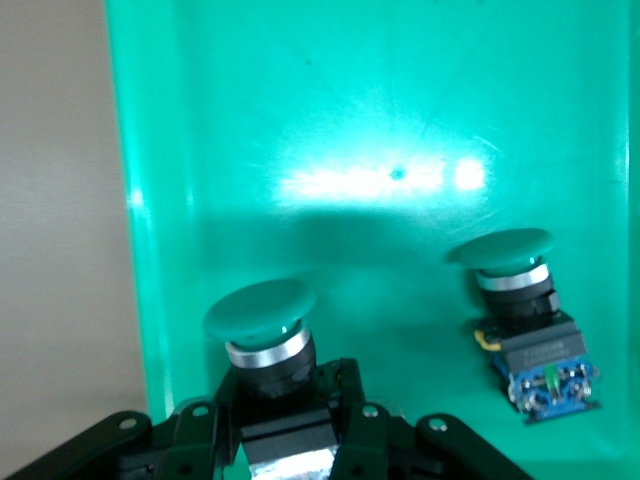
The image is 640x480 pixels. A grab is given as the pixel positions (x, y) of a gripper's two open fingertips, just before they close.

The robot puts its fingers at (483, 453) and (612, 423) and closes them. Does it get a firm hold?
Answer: No

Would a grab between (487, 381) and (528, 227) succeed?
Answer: No

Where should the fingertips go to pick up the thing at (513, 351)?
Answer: [[449, 338], [579, 303]]

